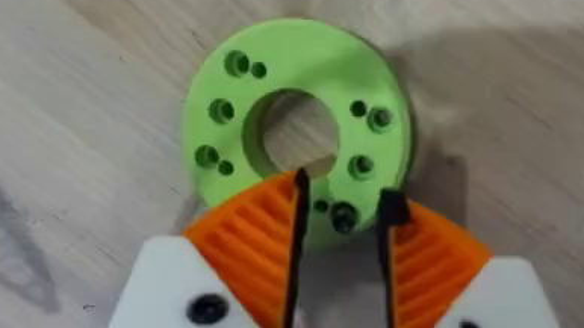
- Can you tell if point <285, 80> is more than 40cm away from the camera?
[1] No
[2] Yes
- 1
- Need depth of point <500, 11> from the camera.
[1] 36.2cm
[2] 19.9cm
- 2
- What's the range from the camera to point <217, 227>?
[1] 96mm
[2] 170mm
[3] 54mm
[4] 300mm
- 2
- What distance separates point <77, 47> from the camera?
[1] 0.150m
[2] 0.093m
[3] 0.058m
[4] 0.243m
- 4
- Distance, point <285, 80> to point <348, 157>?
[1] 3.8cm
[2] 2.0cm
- 1
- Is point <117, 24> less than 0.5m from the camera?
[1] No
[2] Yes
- 2
